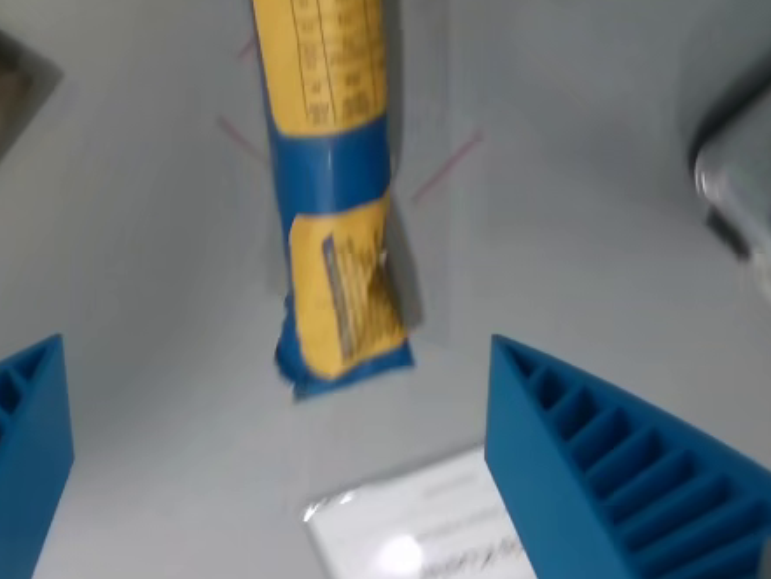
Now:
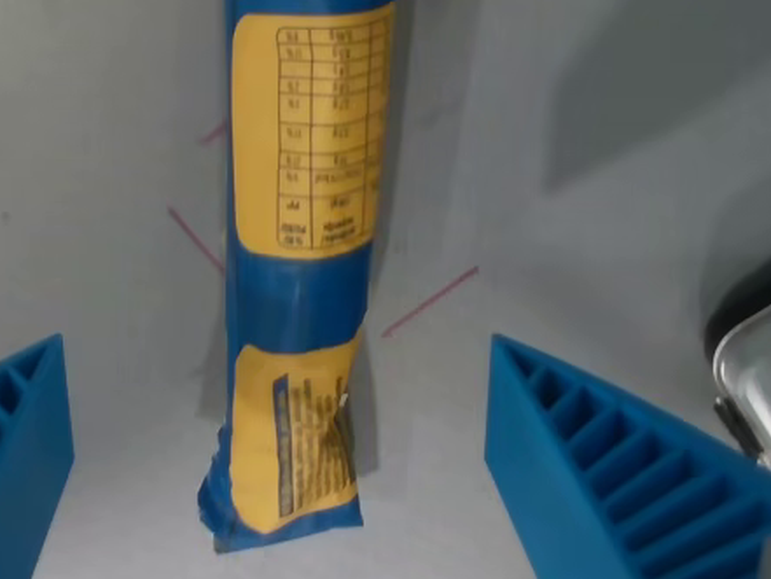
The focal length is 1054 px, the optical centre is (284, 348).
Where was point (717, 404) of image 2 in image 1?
[706, 218]
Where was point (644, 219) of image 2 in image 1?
[619, 65]
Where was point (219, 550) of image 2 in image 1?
[297, 398]
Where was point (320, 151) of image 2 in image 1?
[330, 38]
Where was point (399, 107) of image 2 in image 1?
[395, 1]
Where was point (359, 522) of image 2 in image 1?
[411, 362]
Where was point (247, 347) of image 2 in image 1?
[296, 218]
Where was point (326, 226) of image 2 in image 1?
[344, 101]
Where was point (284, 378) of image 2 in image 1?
[329, 238]
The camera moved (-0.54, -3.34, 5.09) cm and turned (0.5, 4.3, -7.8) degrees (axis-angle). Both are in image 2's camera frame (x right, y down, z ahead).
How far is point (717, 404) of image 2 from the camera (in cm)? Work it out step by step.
Same point in image 1: (706, 218)
Lens distortion: small
Corrected for the turn = (706, 218) rotated by (-0.5, -4.3, 7.8) degrees = (629, 282)
Disparity in y = 282 − 404 = -122 px
Pixels from centre = 282 − 348 = -66 px
Depth = (focal length × move down − pixels from centre × move ahead) / disparity = (1054 × (-3.34) − (-66) × 5.09) / (-122) = (-3520.36 − (-335.94)) / (-122) = -3184.42 / (-122) = 26.1 cm
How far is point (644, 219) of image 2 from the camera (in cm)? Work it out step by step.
Same point in image 1: (619, 65)
Lens distortion: small
Corrected for the turn = (619, 65) rotated by (-0.5, -4.3, 7.8) degrees = (567, 122)
Disparity in y = 122 − 219 = -97 px
Pixels from centre = 122 − 348 = -226 px
Depth = (focal length × move down − pixels from centre × move ahead) / disparity = (1054 × (-3.34) − (-226) × 5.09) / (-97) = (-3520.36 − (-1150.34)) / (-97) = -2370.02 / (-97) = 24.4 cm
